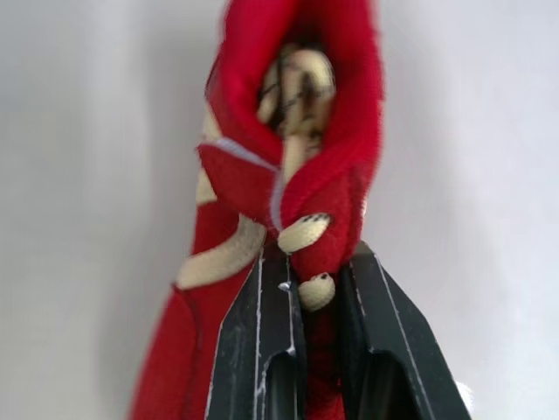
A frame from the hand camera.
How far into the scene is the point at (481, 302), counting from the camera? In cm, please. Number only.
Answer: 12.4
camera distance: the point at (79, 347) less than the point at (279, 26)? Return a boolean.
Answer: false
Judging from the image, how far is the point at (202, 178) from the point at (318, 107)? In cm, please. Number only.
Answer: 4.7
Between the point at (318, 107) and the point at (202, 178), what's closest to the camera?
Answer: point at (318, 107)
